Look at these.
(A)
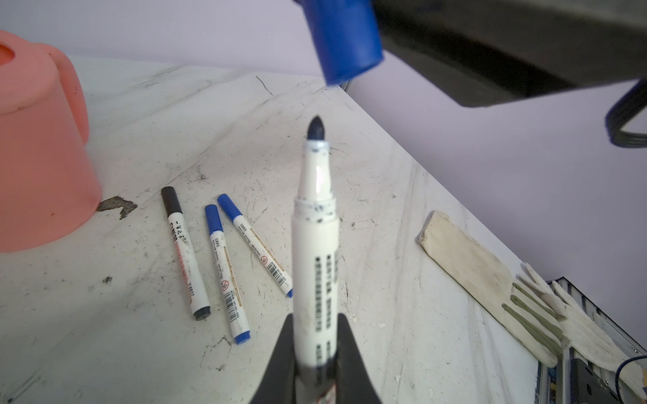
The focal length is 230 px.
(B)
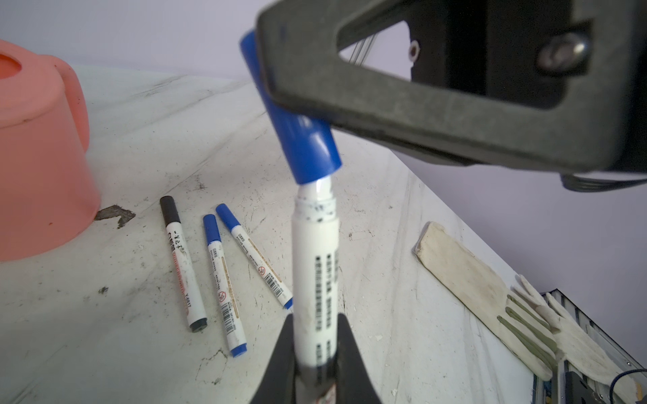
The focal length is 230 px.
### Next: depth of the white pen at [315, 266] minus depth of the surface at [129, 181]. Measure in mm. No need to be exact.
-198

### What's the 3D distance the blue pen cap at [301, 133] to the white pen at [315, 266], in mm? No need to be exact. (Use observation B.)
32

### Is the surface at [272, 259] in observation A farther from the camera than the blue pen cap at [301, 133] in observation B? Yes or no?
Yes.

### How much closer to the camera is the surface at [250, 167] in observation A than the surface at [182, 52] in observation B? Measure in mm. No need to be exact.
74

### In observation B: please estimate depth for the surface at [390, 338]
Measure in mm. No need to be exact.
268

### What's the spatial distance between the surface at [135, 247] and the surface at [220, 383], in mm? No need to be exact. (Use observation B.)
140

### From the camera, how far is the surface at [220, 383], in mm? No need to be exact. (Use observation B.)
182

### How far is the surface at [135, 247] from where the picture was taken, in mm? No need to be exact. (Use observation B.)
218

